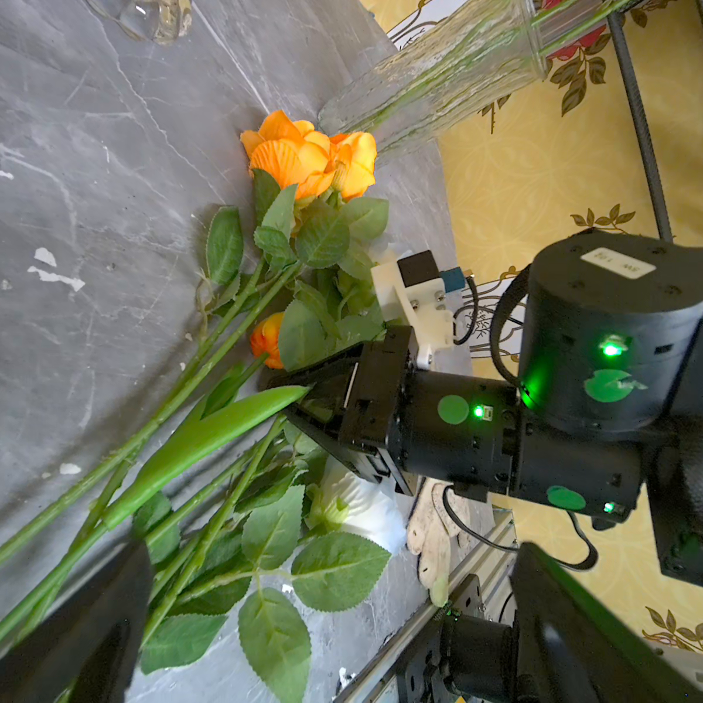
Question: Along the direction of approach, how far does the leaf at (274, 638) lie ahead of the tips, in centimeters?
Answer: 5.4 centimeters

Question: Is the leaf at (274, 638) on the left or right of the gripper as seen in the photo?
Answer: left

